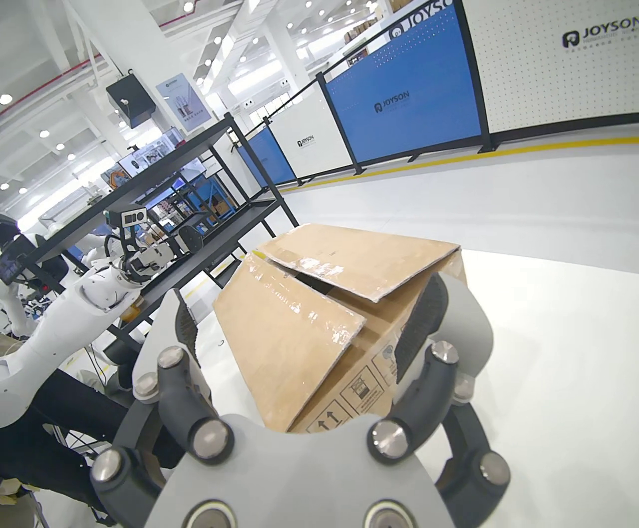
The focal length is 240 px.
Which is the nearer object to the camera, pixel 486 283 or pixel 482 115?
pixel 486 283

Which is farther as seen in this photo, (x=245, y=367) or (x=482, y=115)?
(x=482, y=115)

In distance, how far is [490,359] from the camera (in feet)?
0.953

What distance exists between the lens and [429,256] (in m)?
0.226

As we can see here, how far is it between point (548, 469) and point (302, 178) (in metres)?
4.065

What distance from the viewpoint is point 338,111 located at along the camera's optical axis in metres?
2.708

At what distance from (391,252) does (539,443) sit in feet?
0.757

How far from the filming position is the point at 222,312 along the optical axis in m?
0.358

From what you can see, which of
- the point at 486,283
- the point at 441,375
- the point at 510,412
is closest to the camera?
the point at 441,375

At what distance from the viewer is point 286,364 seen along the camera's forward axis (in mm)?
218

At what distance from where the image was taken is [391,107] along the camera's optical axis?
90.12 inches

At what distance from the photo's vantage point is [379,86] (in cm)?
221.5

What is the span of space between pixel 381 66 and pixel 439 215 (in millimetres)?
1539

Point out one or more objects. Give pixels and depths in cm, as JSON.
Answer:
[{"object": "box", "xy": [360, 260], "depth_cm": 26.7}]

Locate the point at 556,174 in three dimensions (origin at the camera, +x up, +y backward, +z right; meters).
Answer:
(0.575, -1.357, 1.516)

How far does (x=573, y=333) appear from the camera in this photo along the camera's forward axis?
0.850ft

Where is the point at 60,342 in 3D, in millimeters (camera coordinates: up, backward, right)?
(-145, -456, -485)

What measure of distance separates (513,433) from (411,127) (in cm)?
271.0
